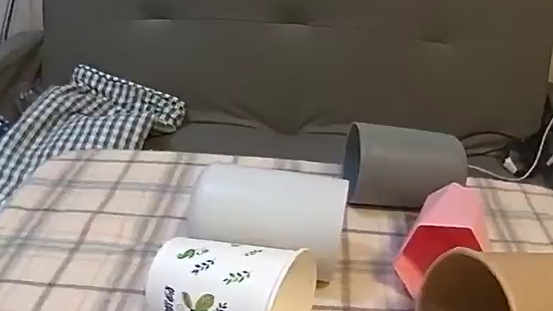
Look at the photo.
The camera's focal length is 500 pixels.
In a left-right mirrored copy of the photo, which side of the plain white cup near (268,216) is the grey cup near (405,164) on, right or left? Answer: left
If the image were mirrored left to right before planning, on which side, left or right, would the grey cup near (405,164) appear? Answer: left
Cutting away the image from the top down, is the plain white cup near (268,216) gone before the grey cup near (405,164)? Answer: no
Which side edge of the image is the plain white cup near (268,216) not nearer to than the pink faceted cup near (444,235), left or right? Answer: right
